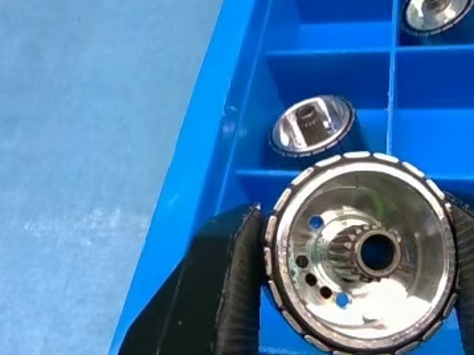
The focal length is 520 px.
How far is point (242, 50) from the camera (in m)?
0.172
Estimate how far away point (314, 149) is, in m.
0.180
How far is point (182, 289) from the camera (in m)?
0.073
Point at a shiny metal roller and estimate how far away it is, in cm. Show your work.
Location: (360, 298)
Opposite edges: (265, 256), (456, 256)
Apparent size = 456 − 265 = 191 px
Physical size ≈ 3.4 cm
Distance = focal length × physical size / apparent size = 520 × 3.4 / 191 = 9.3 cm
